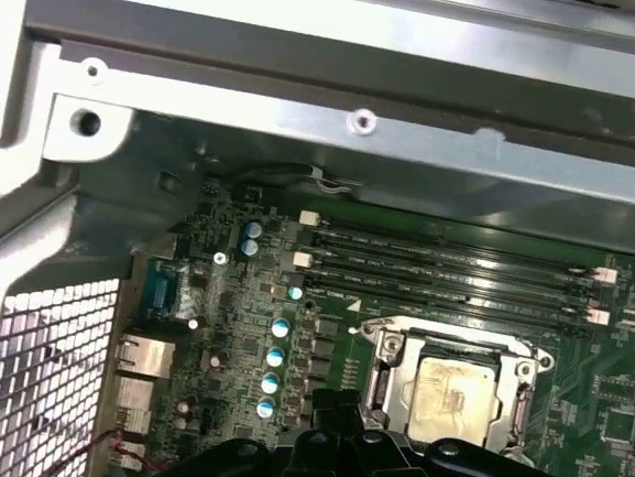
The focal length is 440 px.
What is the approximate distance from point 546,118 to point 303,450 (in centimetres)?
9.0

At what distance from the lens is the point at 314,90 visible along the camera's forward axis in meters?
0.078

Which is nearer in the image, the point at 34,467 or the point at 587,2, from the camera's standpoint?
the point at 34,467

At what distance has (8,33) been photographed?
0.254 ft

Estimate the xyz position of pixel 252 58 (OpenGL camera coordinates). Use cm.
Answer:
(-1.2, 3.2, -7.7)

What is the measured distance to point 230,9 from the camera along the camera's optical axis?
25.0 centimetres

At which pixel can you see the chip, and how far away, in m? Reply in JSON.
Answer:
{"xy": [451, 393], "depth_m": 0.220}

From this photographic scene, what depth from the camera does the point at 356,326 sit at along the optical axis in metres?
0.227

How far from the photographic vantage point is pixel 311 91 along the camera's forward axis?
0.078 meters

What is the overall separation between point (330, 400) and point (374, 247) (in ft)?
0.328

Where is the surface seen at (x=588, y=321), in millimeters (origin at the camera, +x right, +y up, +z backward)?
(133, -40, -216)

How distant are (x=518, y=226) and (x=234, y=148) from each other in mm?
140

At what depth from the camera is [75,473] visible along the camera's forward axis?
17.9cm

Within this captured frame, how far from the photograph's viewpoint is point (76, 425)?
0.172m

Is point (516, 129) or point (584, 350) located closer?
point (516, 129)

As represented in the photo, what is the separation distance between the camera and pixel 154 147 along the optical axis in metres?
0.122

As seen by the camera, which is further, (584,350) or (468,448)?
(584,350)

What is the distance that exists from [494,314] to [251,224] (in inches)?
5.26
